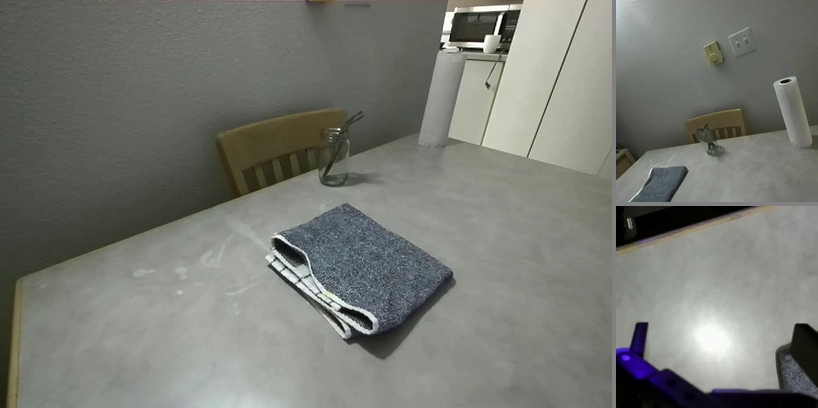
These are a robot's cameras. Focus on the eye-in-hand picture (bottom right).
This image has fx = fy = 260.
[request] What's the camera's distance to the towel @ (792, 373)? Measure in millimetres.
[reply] 563 millimetres
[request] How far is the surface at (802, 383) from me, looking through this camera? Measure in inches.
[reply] 22.6 inches
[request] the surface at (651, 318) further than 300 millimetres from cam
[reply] yes
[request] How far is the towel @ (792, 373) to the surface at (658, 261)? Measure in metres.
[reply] 0.348 metres
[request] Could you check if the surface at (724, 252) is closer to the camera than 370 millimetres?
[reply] no
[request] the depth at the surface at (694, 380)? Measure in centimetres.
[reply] 50.5 centimetres
